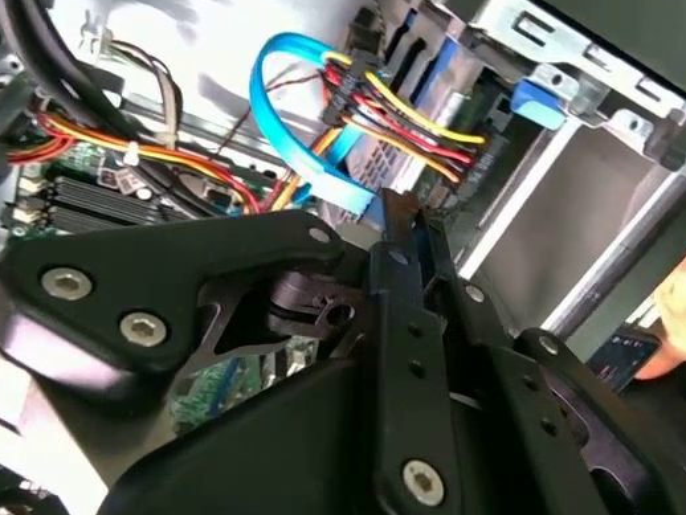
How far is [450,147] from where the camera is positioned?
0.168 m

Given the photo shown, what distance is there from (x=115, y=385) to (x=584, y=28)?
143 mm

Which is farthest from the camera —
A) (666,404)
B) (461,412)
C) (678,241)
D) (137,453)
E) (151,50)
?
(666,404)

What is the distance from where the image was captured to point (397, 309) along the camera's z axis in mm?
95

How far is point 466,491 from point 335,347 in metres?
0.044

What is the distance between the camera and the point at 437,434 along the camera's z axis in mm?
71

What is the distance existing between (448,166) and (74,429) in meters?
0.135

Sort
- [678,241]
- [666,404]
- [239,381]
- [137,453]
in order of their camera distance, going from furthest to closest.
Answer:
[666,404]
[239,381]
[678,241]
[137,453]

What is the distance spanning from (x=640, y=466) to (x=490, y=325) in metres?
0.039

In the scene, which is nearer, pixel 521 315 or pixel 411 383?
pixel 411 383

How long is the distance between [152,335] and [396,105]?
0.370ft

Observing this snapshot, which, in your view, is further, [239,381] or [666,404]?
[666,404]

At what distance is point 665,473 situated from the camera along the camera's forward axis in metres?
0.087

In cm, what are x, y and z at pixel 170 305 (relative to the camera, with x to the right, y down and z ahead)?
(-2.5, 0.7, 7.7)

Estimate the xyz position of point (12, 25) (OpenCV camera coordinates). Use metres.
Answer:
(-0.097, -0.068, 0.157)

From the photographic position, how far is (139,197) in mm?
303

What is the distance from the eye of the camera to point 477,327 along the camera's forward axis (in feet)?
0.363

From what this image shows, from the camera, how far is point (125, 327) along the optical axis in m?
0.070

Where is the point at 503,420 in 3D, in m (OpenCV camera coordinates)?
(0.026, 0.026, 0.084)

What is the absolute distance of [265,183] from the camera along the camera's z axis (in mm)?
325

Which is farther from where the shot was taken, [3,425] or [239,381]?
[239,381]

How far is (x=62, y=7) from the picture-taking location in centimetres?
21.5

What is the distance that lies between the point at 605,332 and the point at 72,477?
197 millimetres
